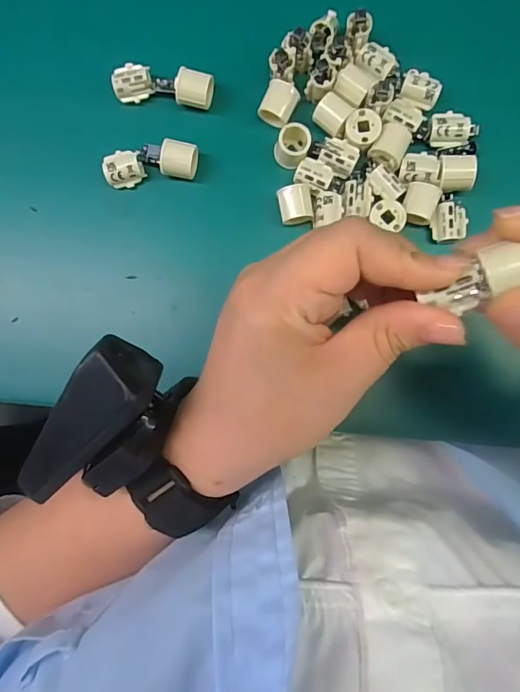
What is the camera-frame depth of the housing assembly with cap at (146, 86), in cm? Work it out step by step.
Opposite edges: (110, 81), (214, 89)
Actual size parallel to the image plane ~ 6.2 cm
Size in the image = sqrt((214 - 110)**2 + (89 - 81)**2) = 104 px
Focal length ~ 450 px
Depth = focal length * actual size / size in the image = 450 * 6.2 / 104 = 26.8 cm
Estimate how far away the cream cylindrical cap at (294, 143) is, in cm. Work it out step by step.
Opposite edges: (301, 123), (283, 168)
Actual size parallel to the image plane ~ 2.8 cm
Size in the image = sqrt((301 - 283)**2 + (168 - 123)**2) = 48 px
Depth = focal length * actual size / size in the image = 450 * 2.8 / 48 = 26.2 cm
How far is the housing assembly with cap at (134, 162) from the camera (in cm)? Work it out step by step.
Opposite edges: (102, 170), (198, 157)
Actual size parallel to the image plane ~ 5.8 cm
Size in the image = sqrt((198 - 102)**2 + (170 - 157)**2) = 97 px
Depth = focal length * actual size / size in the image = 450 * 5.8 / 97 = 26.9 cm
